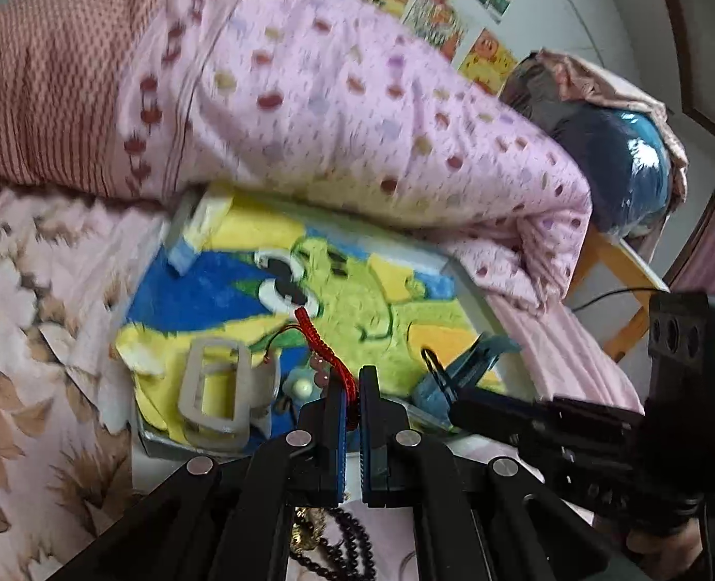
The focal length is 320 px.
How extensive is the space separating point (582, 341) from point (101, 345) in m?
0.657

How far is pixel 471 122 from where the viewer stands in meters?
0.307

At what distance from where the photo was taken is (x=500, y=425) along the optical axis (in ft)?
0.459

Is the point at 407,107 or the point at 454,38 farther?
the point at 454,38

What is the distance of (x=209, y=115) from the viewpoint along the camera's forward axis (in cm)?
19.2

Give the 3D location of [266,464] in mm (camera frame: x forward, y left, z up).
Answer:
(65, 21, -41)

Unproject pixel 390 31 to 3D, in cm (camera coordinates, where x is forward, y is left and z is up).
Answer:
(28.4, -4.2, 30.9)

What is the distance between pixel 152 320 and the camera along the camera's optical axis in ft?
0.502

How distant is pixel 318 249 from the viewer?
13.17 inches

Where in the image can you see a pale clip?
(217, 393)

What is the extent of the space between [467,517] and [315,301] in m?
0.241

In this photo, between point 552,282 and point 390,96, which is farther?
point 552,282

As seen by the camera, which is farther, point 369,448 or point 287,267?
point 287,267

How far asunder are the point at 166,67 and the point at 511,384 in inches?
17.54

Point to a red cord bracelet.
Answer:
[318,346]

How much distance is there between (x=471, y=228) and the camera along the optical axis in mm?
461

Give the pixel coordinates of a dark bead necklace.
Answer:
(346, 561)

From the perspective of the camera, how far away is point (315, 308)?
273 mm

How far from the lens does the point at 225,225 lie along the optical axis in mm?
279

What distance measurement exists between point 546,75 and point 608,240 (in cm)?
41.3
